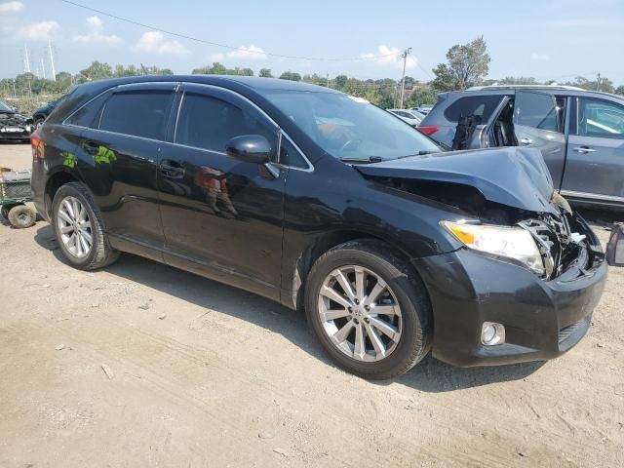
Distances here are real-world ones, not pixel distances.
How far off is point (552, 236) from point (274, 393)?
1.86 m

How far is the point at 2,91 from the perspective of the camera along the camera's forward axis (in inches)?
2133

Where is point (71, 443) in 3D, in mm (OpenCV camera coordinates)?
(-1143, 995, 2402)

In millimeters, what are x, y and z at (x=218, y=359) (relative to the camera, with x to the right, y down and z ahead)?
(-585, 787, 3174)

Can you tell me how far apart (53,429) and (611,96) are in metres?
7.09

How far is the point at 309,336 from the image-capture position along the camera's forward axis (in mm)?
3500

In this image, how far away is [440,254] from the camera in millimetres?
2586

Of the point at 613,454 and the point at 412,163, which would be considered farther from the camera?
the point at 412,163

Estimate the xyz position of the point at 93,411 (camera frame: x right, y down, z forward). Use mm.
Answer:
(-1143, 929, 2637)

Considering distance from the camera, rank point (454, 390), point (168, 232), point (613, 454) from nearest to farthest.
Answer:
point (613, 454) → point (454, 390) → point (168, 232)

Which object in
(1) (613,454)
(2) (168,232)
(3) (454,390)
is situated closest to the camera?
(1) (613,454)

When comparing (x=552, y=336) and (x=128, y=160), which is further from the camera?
(x=128, y=160)

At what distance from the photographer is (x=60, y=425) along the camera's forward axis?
252 cm

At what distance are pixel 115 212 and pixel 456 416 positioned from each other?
3.03 meters

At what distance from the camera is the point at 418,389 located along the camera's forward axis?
2.94m

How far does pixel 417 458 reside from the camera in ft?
7.85

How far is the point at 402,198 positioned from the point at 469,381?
1.20 metres

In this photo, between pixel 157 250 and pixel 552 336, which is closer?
pixel 552 336

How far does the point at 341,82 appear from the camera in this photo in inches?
2928

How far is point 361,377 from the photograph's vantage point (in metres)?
2.99

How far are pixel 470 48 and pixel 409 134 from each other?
63218mm

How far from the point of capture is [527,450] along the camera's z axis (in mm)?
2461

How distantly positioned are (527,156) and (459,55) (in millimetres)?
62560
